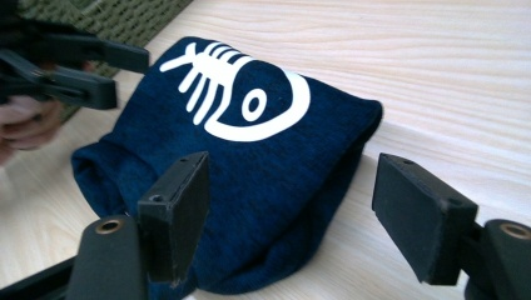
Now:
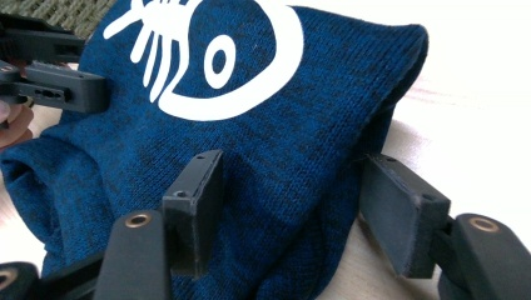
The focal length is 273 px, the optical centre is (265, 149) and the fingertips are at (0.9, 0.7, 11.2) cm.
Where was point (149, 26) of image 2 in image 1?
[198, 69]
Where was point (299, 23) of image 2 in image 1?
[308, 89]
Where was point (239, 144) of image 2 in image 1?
[260, 157]
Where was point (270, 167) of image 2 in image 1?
[282, 173]
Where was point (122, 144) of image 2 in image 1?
[171, 152]
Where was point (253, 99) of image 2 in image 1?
[273, 130]
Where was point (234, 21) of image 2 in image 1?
[267, 81]
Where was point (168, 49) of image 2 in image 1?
[213, 89]
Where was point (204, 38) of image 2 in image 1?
[245, 88]
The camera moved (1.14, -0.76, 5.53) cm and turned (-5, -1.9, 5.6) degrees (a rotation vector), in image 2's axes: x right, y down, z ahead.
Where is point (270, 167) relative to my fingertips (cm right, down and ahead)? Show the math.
Same point in image 1: (282, 173)
Lens distortion: small
Corrected for the turn = (282, 173) rotated by (5, 1.9, -5.6) degrees = (292, 147)
Shift in x = 292 - 270 = 22 px
Pixels from centre = 292 - 265 = 27 px
Depth = (focal length * move right - pixels from centre * move ahead) / shift = (273 * 1.14 - 27 * 5.53) / 22 = (311.22 - 149.31) / 22 = 161.91 / 22 = 7.4 cm
Right of the camera = (x - centre x) * depth / focal length = (270 - 265) * 7.4 / 273 = 0.1 cm
Down from the camera = (y - centre y) * depth / focal length = (167 - 149) * 7.4 / 273 = 0.5 cm
From the fingertips = (right, down, depth) - fingertips = (0.1, 0.5, 7.4) - (0.9, 0.7, 11.2) = (-0.8, -0.2, -3.8) cm
Between the fingers? maybe
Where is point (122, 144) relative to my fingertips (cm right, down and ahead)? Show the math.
Same point in image 1: (171, 152)
Lens distortion: small
Corrected for the turn = (171, 152) rotated by (5, 1.9, -5.6) degrees = (180, 137)
Shift in x = 180 - 122 = 58 px
Pixels from centre = 180 - 265 = -85 px
Depth = (focal length * move right - pixels from centre * move ahead) / shift = (273 * 1.14 - (-85) * 5.53) / 58 = (311.22 - (-470.05)) / 58 = 781.27 / 58 = 13.5 cm
Right of the camera = (x - centre x) * depth / focal length = (122 - 265) * 13.5 / 273 = -7.1 cm
Down from the camera = (y - centre y) * depth / focal length = (144 - 149) * 13.5 / 273 = -0.2 cm
From the fingertips = (right, down, depth) - fingertips = (-7.1, -0.2, 13.5) - (0.9, 0.7, 11.2) = (-8.0, -0.9, 2.3) cm
Between the fingers? no
